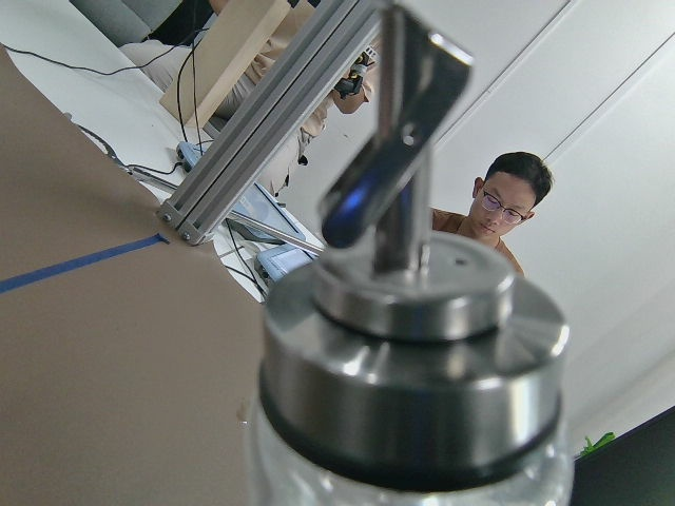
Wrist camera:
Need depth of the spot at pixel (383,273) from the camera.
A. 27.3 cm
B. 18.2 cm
B
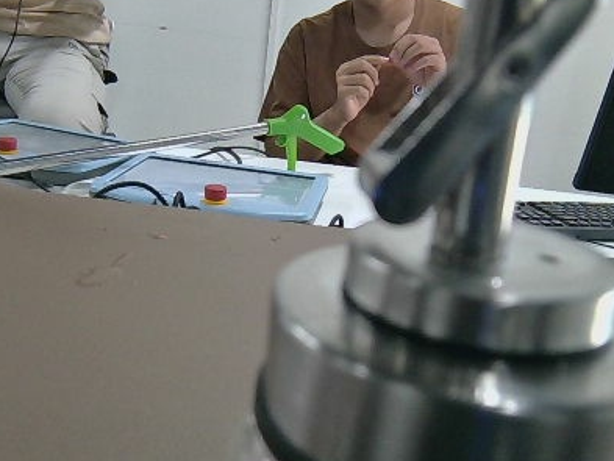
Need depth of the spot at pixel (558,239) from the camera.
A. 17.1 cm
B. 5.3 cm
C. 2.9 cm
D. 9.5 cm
D
